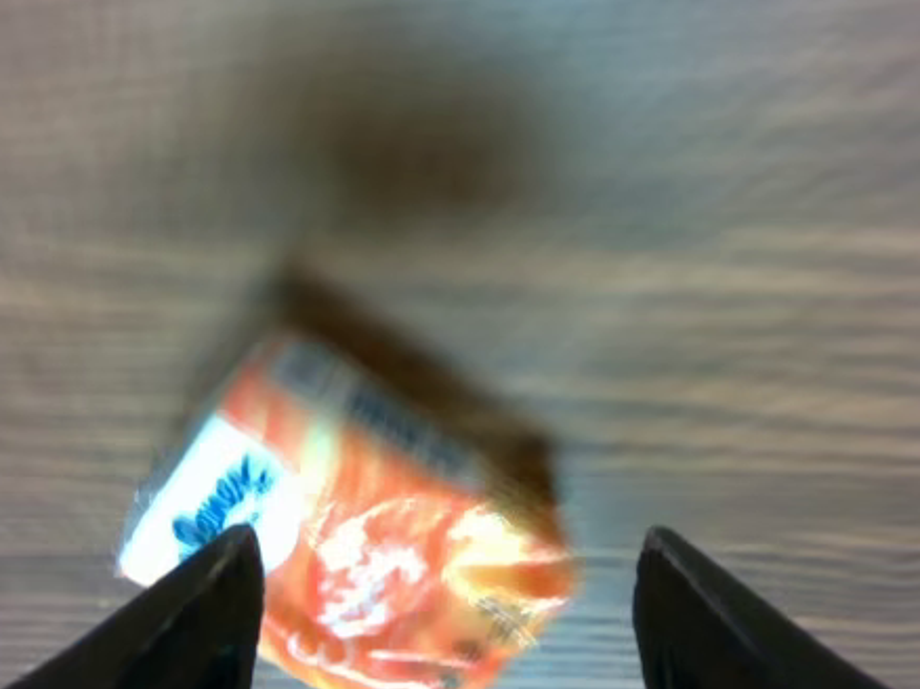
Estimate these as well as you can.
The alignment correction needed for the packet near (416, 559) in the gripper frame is 0.5 cm to the left and 2.0 cm down.
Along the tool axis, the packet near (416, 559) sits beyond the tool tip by 2.2 cm.
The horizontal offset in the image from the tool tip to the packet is 0.5 cm to the left.
